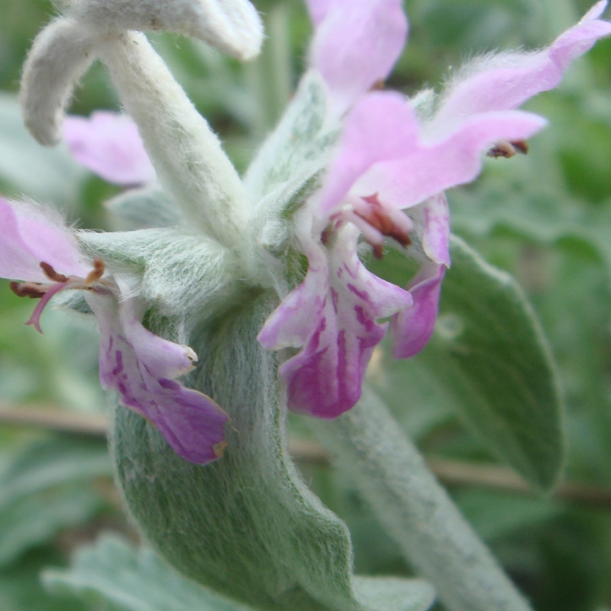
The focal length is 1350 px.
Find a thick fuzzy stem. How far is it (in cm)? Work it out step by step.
Position in the image: (177, 137)
Edge pixels: (114, 35), (237, 241)
Apparent size = sqrt((237 - 114)^2 + (241 - 35)^2) = 240 px
Actual size: about 1.3 cm
Depth = focal length * actual size / apparent size = 1350 * 1.3 / 240 = 7.3 cm
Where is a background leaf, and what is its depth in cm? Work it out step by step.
Position in the image: (494, 364)
Edge pixels: (451, 239), (551, 484)
Apparent size = sqrt((551 - 451)^2 + (484 - 239)^2) = 265 px
Actual size: about 1.7 cm
Depth = focal length * actual size / apparent size = 1350 * 1.7 / 265 = 8.7 cm
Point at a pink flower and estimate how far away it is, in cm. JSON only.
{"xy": [48, 276], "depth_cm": 7.0}
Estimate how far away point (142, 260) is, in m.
0.073
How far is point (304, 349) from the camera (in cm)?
6.9
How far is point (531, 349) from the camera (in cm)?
8.5
